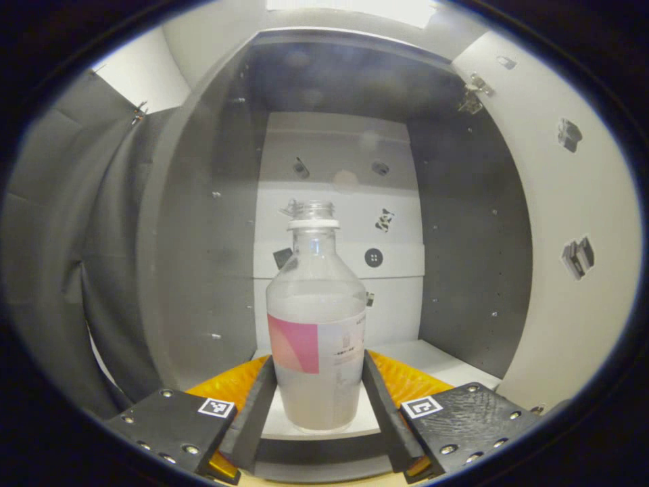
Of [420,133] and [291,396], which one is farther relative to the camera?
[420,133]

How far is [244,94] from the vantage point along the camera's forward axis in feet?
0.797

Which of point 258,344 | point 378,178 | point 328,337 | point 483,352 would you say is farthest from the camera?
point 378,178

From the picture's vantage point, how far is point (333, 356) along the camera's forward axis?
0.096 metres

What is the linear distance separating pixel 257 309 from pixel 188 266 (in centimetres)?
29.5

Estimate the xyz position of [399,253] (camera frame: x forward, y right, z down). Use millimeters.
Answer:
(457, 165, 24)

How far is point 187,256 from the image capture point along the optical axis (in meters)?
0.157

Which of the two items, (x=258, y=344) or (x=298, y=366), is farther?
(x=258, y=344)

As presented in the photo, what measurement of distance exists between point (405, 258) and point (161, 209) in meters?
0.453

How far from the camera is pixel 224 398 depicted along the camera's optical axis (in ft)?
0.231

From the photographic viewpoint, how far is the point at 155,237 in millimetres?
110

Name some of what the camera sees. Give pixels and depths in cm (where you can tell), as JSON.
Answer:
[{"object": "clear bottle", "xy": [316, 304]}, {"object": "open cabinet", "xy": [212, 257], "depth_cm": 21.4}, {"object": "cabinet door", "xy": [570, 203]}]

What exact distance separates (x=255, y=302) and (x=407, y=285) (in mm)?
333

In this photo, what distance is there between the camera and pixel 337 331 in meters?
0.096

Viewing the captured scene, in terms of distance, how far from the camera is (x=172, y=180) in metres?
0.125

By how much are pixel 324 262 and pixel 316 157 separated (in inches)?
17.29

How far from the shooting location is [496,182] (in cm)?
23.0

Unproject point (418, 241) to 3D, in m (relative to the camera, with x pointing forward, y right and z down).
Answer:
(0.466, 0.218, -0.007)
